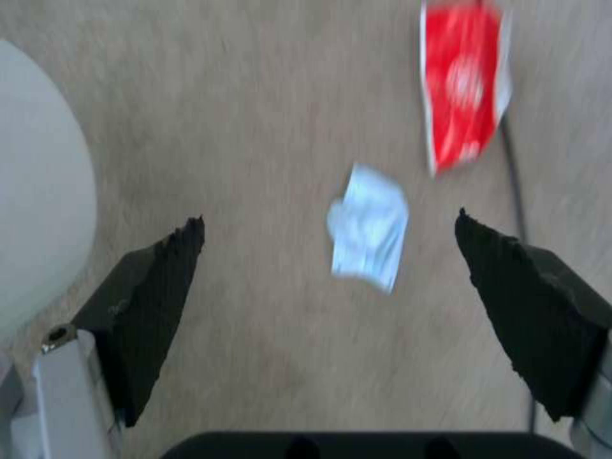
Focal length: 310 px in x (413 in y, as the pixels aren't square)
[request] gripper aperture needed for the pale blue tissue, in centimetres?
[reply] 11.5
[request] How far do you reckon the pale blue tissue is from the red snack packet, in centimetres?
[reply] 21.6
